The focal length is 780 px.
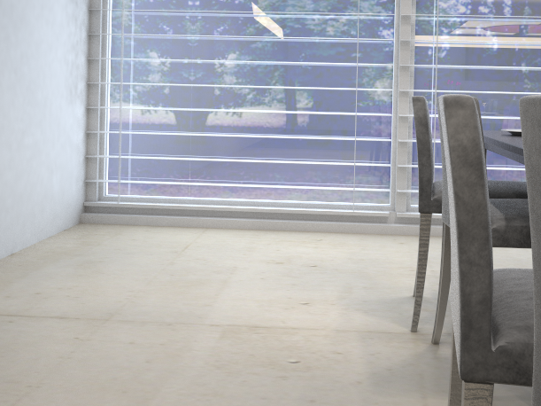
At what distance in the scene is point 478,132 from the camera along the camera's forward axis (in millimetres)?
1044

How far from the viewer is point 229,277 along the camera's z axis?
130 inches

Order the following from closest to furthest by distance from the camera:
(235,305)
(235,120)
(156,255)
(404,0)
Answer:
(235,305), (156,255), (404,0), (235,120)

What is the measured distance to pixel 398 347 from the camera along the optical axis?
2421 mm

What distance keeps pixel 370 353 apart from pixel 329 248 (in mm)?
1562

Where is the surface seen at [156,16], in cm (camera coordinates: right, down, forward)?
(-67, -108, 449)

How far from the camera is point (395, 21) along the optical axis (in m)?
4.31

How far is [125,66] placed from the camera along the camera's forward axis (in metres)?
4.55

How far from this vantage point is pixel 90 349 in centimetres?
237

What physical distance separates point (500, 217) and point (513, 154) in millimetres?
347

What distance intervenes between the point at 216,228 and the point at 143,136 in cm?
70

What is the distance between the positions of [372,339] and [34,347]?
1014 mm

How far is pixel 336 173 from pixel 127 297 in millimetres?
1861

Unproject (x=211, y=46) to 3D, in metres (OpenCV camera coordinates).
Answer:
(-0.34, -0.90, 4.48)

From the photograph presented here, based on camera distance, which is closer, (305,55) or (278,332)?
(278,332)

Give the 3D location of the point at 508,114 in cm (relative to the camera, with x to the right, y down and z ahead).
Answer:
(134, -49, 434)

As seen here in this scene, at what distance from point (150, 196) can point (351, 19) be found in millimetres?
1557

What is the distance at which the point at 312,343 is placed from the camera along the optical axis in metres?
2.45

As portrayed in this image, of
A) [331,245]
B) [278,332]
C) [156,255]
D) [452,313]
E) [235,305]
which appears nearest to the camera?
[452,313]

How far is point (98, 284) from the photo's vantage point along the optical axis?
312 centimetres

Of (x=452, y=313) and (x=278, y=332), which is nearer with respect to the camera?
(x=452, y=313)

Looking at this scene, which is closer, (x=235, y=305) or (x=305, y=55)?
(x=235, y=305)

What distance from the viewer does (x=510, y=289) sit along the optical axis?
1.25 m
